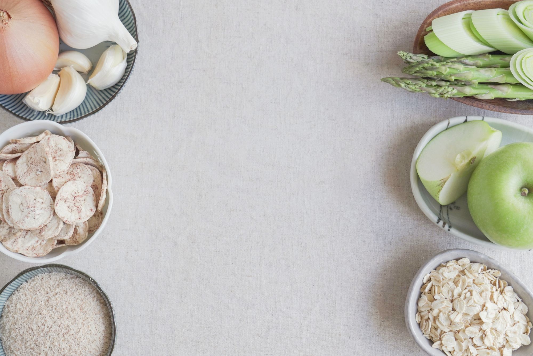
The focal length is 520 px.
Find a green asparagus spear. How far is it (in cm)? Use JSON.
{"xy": [459, 72], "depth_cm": 38.2}
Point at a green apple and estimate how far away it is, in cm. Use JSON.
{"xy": [454, 158], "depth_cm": 38.7}
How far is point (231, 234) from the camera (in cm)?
40.8
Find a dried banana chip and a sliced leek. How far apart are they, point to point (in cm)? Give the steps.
Dried banana chip: pixel (30, 207), depth ≈ 34.4 cm
Sliced leek: pixel (459, 33), depth ≈ 38.6 cm
Difference in the image plane ≈ 32.3 cm
Depth difference = 38.6 − 34.4 = 4.2 cm
Distance = √(difference in the image plane² + depth difference²) = √(32.3² + 4.2²) = 32.6 cm
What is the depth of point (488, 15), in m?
0.382
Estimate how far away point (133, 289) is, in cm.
40.2
